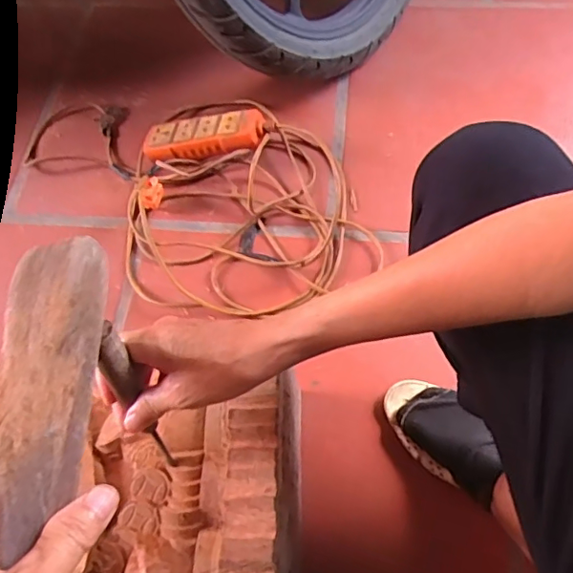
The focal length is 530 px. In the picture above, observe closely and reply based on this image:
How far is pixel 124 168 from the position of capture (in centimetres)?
85.4

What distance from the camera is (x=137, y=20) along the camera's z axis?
97.9 centimetres

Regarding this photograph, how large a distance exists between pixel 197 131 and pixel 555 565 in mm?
683

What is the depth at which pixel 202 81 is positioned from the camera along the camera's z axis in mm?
907

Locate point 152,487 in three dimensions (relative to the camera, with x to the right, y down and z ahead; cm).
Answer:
(-11.3, 16.9, 44.9)

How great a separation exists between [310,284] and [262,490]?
1.164 ft

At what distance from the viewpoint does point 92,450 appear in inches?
18.74

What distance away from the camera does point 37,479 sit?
0.259m

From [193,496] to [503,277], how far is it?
0.302 metres

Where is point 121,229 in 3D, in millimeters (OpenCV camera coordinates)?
(-245, -85, 796)

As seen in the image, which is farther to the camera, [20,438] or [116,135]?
[116,135]

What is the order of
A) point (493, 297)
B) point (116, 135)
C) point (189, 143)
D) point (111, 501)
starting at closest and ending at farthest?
point (111, 501), point (493, 297), point (189, 143), point (116, 135)

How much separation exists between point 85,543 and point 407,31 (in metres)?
0.963

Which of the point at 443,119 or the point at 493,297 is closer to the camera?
the point at 493,297

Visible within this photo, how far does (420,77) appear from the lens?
2.991 feet

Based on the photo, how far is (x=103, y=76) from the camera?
0.954 metres

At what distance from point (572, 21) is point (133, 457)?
39.95 inches

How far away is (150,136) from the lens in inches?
32.99

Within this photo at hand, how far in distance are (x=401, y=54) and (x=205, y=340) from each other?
0.775 metres

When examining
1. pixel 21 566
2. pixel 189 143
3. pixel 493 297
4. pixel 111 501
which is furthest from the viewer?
pixel 189 143

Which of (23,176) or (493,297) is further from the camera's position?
(23,176)

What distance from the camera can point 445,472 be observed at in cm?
59.7

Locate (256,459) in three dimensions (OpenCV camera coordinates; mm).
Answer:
(-25, 141, 435)
